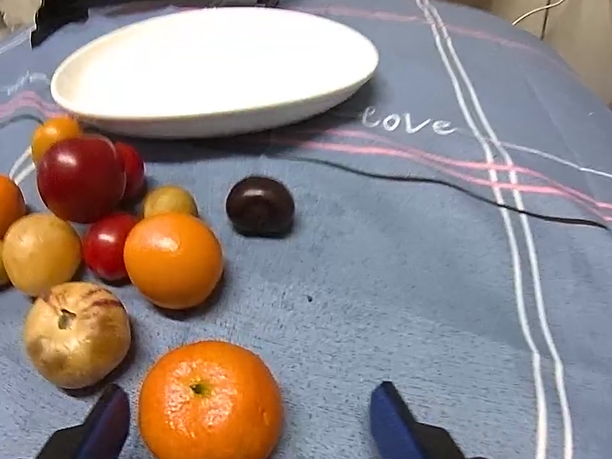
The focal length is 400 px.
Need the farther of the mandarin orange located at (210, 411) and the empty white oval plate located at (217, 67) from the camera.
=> the empty white oval plate
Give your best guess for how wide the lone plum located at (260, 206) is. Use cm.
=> 3.2 cm
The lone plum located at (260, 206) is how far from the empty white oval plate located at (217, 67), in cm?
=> 20.3 cm
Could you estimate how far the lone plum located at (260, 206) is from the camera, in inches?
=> 6.9 in
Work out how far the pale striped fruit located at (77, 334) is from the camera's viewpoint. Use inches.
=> 5.0 in
